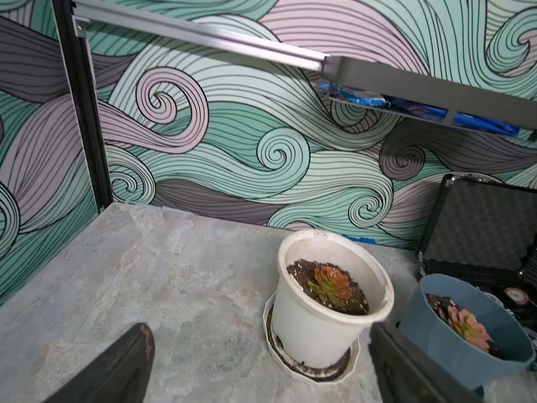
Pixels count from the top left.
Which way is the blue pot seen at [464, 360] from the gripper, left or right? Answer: Right.
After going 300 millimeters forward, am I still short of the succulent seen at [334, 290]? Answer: No.
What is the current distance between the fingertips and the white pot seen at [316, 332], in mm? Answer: Roughly 237 millimeters.
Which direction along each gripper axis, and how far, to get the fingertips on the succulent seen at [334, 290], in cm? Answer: Right: 10.8 centimeters, then down: 17.2 centimeters, then forward: 18.4 centimeters.
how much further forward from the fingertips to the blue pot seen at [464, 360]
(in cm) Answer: Roughly 11.5 centimeters.
